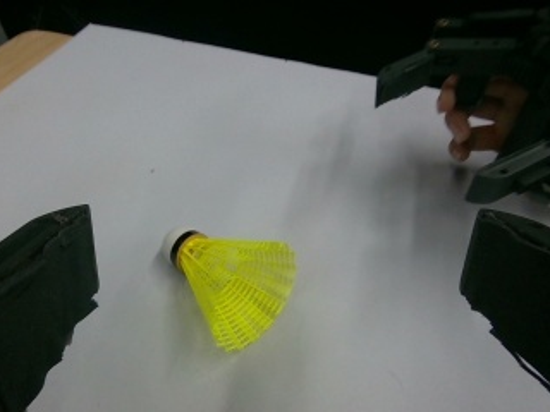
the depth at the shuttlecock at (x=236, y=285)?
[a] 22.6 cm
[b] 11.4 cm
a
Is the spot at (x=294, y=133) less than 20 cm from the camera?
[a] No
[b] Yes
a
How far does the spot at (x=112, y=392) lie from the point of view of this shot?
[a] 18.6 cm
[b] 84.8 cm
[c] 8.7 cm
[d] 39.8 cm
a
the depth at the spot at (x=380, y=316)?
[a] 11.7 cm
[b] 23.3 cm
b
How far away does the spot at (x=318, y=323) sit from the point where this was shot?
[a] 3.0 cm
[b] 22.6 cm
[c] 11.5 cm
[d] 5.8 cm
b
